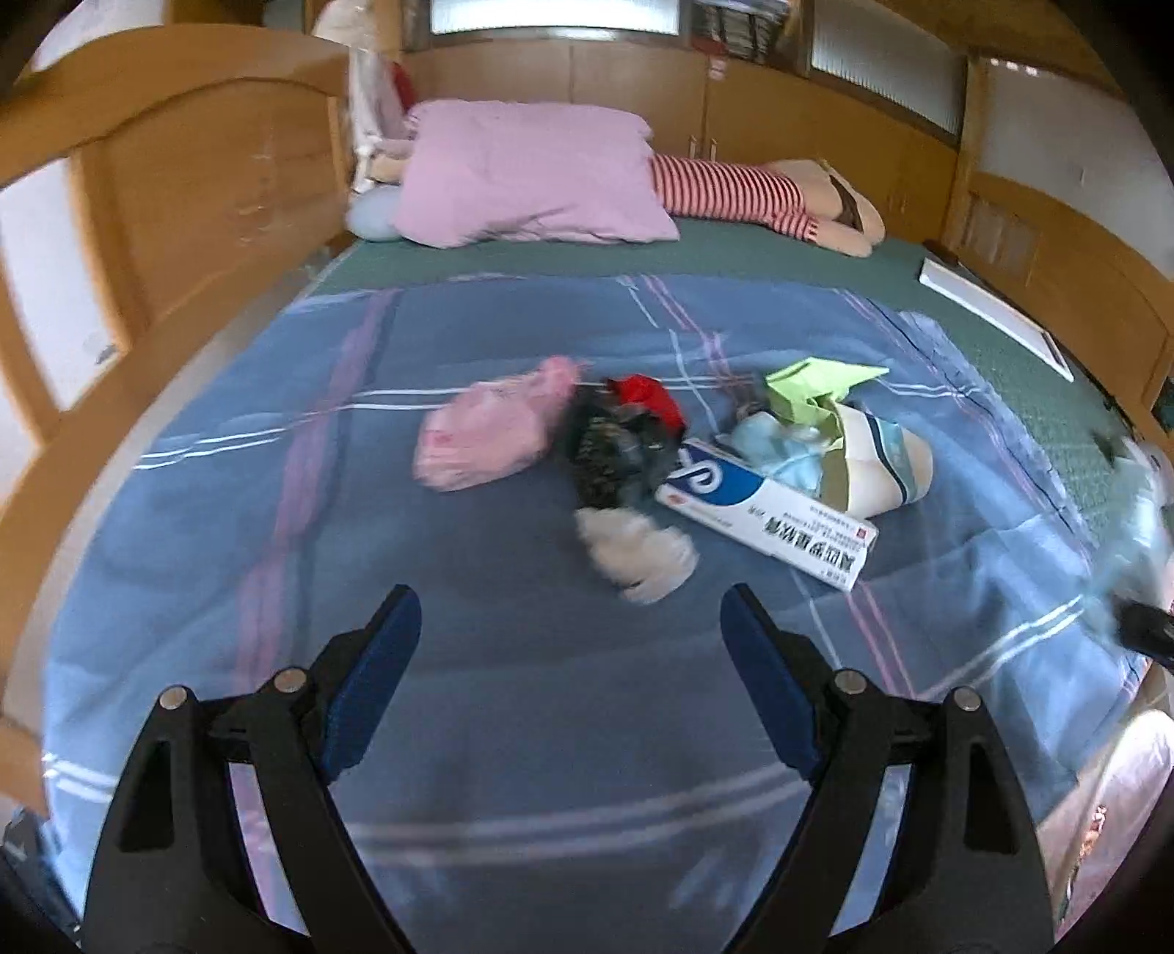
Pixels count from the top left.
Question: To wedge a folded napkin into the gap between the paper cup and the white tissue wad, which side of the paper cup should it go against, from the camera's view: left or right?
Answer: left

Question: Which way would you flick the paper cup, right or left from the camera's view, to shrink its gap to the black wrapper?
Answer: left

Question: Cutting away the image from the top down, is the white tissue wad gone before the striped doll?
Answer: no

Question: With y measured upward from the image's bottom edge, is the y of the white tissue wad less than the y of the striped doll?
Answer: yes

